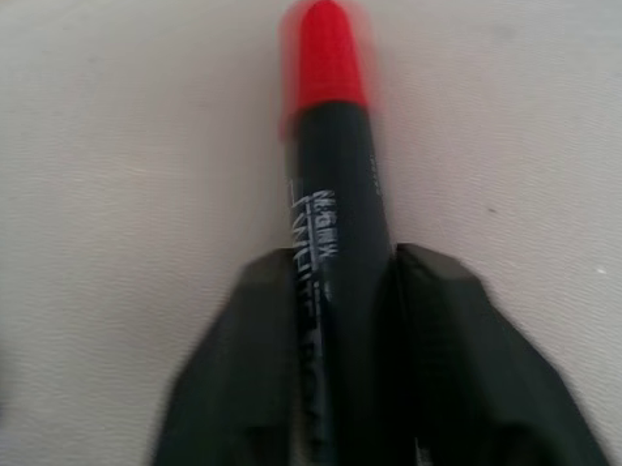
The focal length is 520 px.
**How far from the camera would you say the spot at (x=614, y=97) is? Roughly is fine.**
About 12 centimeters.

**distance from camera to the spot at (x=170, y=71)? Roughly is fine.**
About 13 centimeters.

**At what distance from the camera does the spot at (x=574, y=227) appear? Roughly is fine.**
About 11 centimeters.

